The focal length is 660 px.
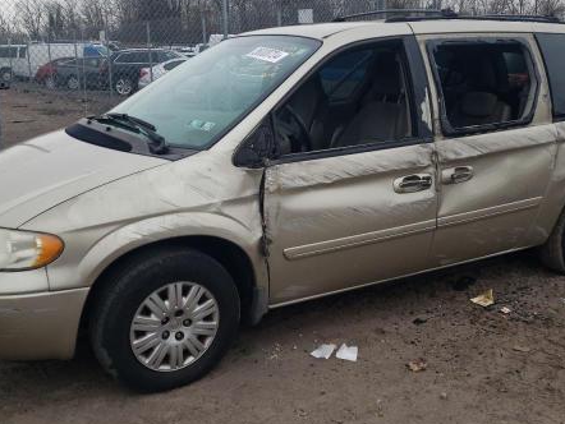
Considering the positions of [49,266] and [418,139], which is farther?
[418,139]

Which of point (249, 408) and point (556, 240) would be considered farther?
point (556, 240)

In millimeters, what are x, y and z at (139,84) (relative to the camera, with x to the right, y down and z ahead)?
(-3448, -3078, 15878)

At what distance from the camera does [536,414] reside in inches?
123

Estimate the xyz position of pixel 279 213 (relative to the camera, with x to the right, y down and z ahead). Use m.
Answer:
(-0.02, 0.01, 3.41)

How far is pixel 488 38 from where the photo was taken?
4.27m

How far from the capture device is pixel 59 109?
694 inches

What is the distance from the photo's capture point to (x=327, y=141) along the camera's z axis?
403 cm

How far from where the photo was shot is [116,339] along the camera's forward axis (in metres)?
3.08

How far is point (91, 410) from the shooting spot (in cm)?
318

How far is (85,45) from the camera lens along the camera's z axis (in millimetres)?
16071

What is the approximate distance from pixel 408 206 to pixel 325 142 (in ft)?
2.12

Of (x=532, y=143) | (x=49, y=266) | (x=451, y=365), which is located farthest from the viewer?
(x=532, y=143)

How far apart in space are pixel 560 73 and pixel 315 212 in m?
2.17

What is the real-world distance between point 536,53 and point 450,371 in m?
2.26

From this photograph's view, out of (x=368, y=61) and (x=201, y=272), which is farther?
(x=368, y=61)

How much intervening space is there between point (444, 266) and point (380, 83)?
4.09 ft

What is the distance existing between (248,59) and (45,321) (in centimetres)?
193

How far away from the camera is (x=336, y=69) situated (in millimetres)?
3984

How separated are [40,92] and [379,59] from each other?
19.4 meters

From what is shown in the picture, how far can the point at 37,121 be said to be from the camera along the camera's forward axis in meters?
14.9

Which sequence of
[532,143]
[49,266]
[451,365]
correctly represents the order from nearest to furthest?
[49,266] → [451,365] → [532,143]

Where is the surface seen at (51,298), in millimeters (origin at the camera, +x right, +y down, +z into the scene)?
(-1028, 385, 2920)
